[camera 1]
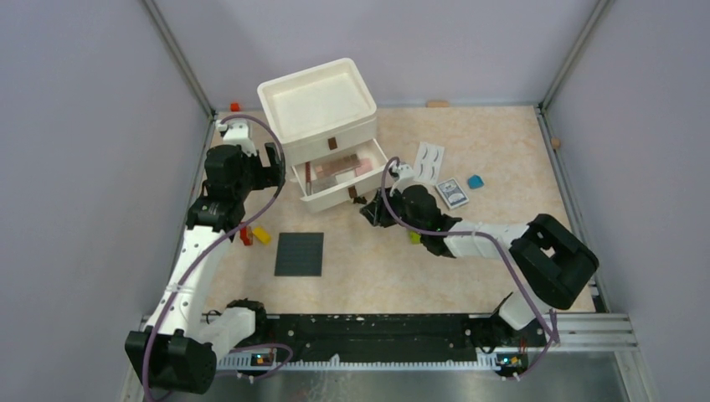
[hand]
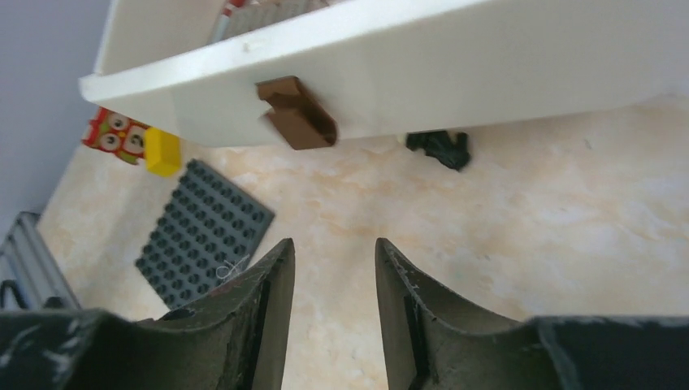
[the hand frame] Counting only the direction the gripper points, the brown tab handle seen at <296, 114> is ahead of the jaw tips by 4 cm.
